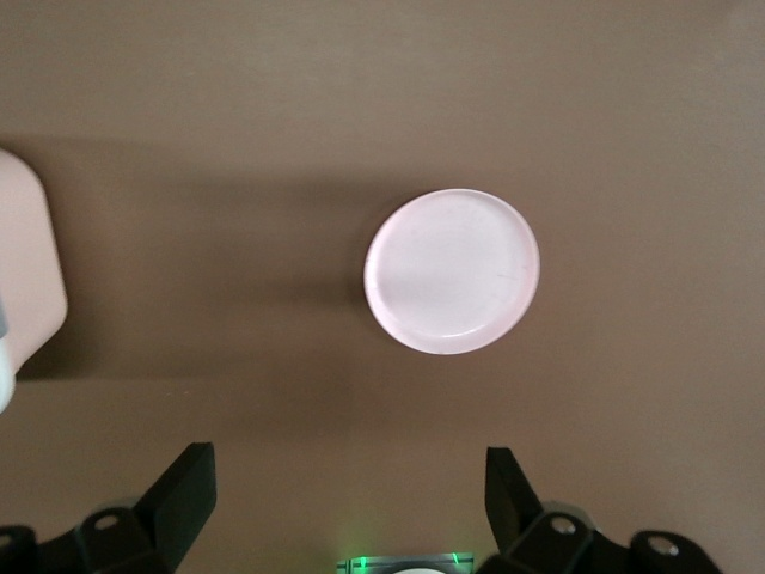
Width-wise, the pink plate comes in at 18.9 centimeters.
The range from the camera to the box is 40.9 centimeters.
